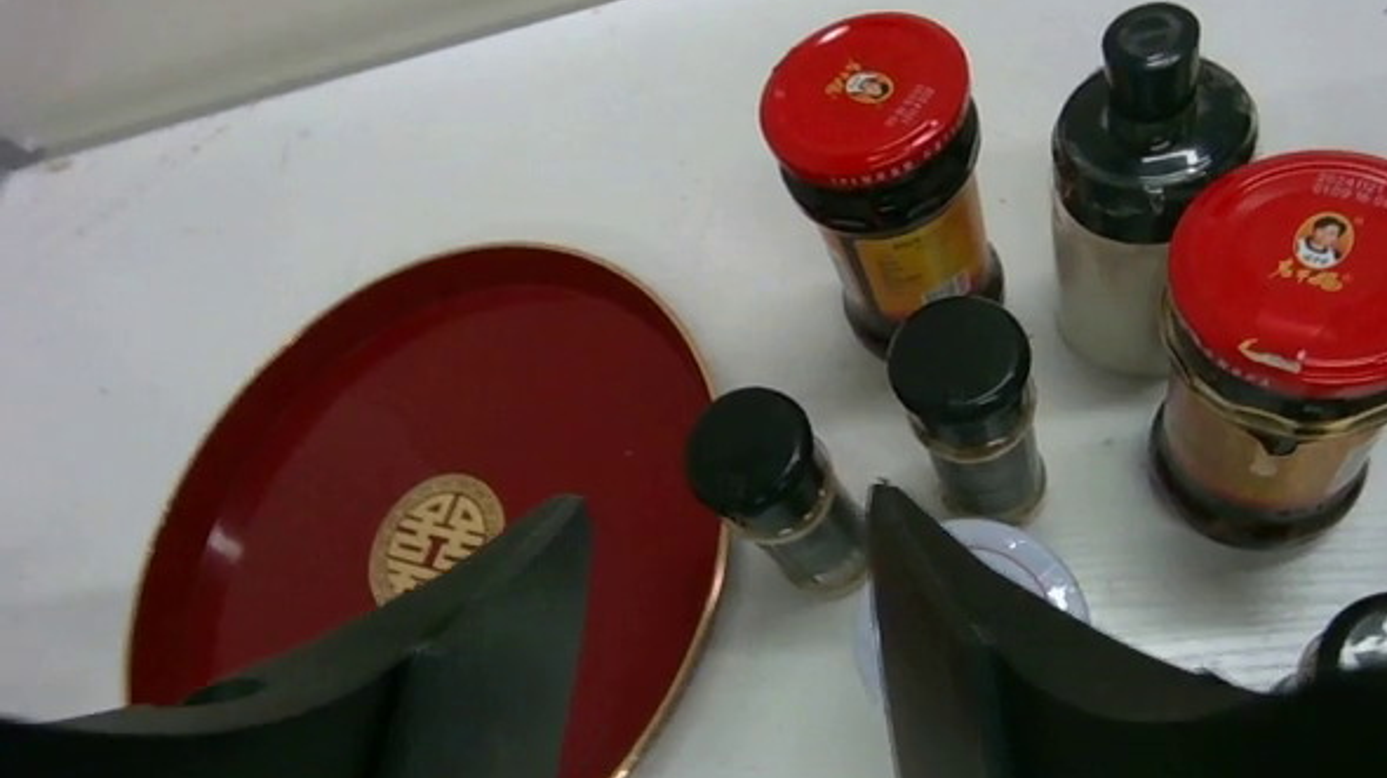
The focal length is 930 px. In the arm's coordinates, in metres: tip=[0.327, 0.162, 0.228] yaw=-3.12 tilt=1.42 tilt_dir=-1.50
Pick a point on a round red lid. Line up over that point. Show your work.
Round red lid: pixel (1329, 269)
Going straight down, the gripper lands at: (946, 738)
Offset right in the image: about 0.121 m
Offset up in the image: about 0.072 m
Image right, in the arm's axes = (cos(yaw), sin(yaw)) = (cos(-3.12), sin(-3.12)) = (-1.000, -0.022)
Image up, in the arm's axes = (-sin(yaw), cos(yaw)) = (0.022, -1.000)
Move = offset right * image right + offset up * image up = 0.121 * (-1.000, -0.022) + 0.072 * (0.022, -1.000) = (-0.119, -0.075) m
Target = tip + move = (0.327, 0.162) + (-0.119, -0.075) = (0.208, 0.087) m
Length of the move = sqrt((-0.119)^2 + (-0.075)^2) = 0.141 m
Lined up before the move (within 0.02 m)? 0.141 >= 0.02, so no
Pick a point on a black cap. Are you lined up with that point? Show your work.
Black cap: pixel (1153, 43)
Going straight down, the gripper lands at: (946, 738)
Offset right in the image: about 0.098 m
Offset up in the image: about 0.145 m
Image right, in the arm's axes = (cos(yaw), sin(yaw)) = (cos(-3.12), sin(-3.12)) = (-1.000, -0.022)
Image up, in the arm's axes = (-sin(yaw), cos(yaw)) = (0.022, -1.000)
Move = offset right * image right + offset up * image up = 0.098 * (-1.000, -0.022) + 0.145 * (0.022, -1.000) = (-0.095, -0.147) m
Target = tip + move = (0.327, 0.162) + (-0.095, -0.147) = (0.232, 0.015) m
Length of the move = sqrt((-0.095)^2 + (-0.147)^2) = 0.175 m
Lined up (within 0.02 m)? 0.175 >= 0.02, so no
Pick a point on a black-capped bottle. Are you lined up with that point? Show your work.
Black-capped bottle: pixel (1162, 121)
Going straight down, the gripper lands at: (946, 738)
Offset right in the image: about 0.099 m
Offset up in the image: about 0.137 m
Image right, in the arm's axes = (cos(yaw), sin(yaw)) = (cos(-3.12), sin(-3.12)) = (-1.000, -0.022)
Image up, in the arm's axes = (-sin(yaw), cos(yaw)) = (0.022, -1.000)
Move = offset right * image right + offset up * image up = 0.099 * (-1.000, -0.022) + 0.137 * (0.022, -1.000) = (-0.096, -0.139) m
Target = tip + move = (0.327, 0.162) + (-0.096, -0.139) = (0.231, 0.023) m
Length of the move = sqrt((-0.096)^2 + (-0.139)^2) = 0.169 m
Lined up (within 0.02 m)? 0.169 >= 0.02, so no
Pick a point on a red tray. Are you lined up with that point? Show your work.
Red tray: pixel (499, 379)
Going straight down, the gripper lands at: (946, 738)
Offset right in the image: about -0.195 m
Offset up in the image: about 0.180 m
Image right, in the arm's axes = (cos(yaw), sin(yaw)) = (cos(-3.12), sin(-3.12)) = (-1.000, -0.022)
Image up, in the arm's axes = (-sin(yaw), cos(yaw)) = (0.022, -1.000)
Move = offset right * image right + offset up * image up = -0.195 * (-1.000, -0.022) + 0.180 * (0.022, -1.000) = (0.199, -0.176) m
Target = tip + move = (0.327, 0.162) + (0.199, -0.176) = (0.526, -0.014) m
Length of the move = sqrt(0.199^2 + (-0.176)^2) = 0.266 m
Lined up (within 0.02 m)? 0.266 >= 0.02, so no
